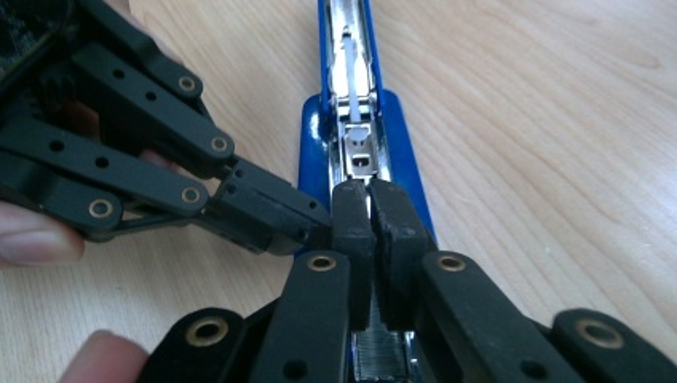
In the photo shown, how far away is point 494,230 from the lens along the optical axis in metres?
0.148

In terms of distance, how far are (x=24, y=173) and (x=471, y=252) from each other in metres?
0.146

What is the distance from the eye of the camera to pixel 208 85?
0.634 ft

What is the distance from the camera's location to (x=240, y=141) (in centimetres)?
17.5

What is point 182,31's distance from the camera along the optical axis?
0.215 m

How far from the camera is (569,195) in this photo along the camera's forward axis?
15.4 centimetres

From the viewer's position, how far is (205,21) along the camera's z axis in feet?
0.717

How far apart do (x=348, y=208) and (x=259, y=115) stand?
11.7 cm

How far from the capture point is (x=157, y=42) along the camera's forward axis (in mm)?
115

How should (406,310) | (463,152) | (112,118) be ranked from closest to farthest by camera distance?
(406,310)
(112,118)
(463,152)

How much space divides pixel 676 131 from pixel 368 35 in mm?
156

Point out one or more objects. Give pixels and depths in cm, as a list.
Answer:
- white pusher (352, 64): 15.2 cm

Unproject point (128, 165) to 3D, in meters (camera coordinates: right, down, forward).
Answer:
(-0.056, -0.007, 0.093)

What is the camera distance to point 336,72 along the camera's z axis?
151mm

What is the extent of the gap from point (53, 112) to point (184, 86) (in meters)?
0.037

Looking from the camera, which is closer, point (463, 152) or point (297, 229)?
point (297, 229)

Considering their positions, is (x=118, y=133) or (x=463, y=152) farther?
(x=463, y=152)

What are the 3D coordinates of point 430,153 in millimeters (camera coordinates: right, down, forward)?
(44, -18, 167)
